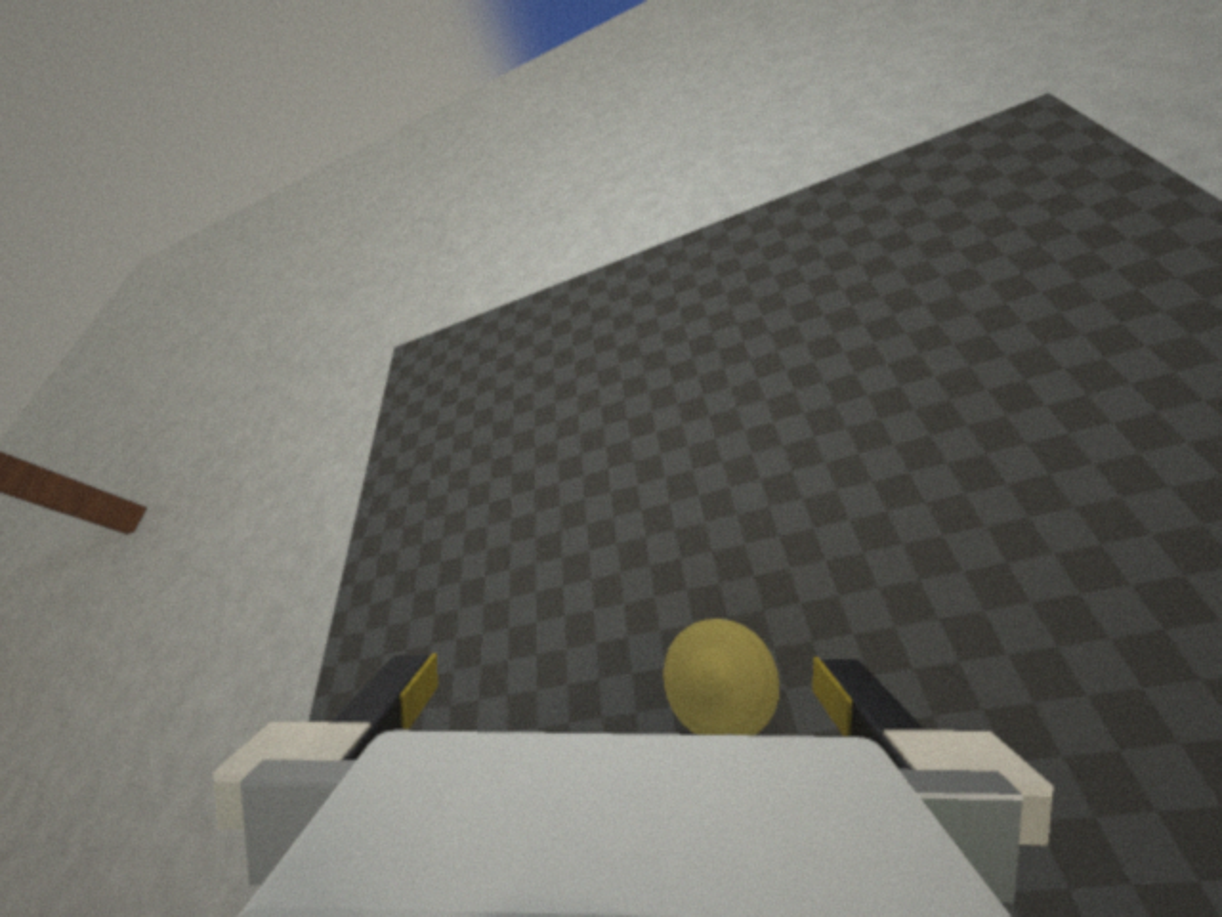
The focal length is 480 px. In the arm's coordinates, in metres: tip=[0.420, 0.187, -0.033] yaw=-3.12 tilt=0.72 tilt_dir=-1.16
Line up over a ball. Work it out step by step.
Ball: pixel (720, 679)
Spot straight below the gripper: (672, 694)
Gap right in the image ≈ 0.019 m
Gap up in the image ≈ 0.004 m
Image right, in the arm's axes = (cos(yaw), sin(yaw)) = (cos(-3.12), sin(-3.12)) = (-1.000, -0.022)
Image up, in the arm's axes = (-sin(yaw), cos(yaw)) = (0.022, -1.000)
Move = gap right × image right + gap up × image up = 0.019 × (-1.000, -0.022) + 0.004 × (0.022, -1.000) = (-0.019, -0.004) m
Target = tip + move = (0.420, 0.187) + (-0.019, -0.004) = (0.401, 0.183) m
Length of the move = √((-0.019)² + (-0.004)²) = 0.019 m
Lined up before moving (within 0.02 m)? 0.019 < 0.02, so yes
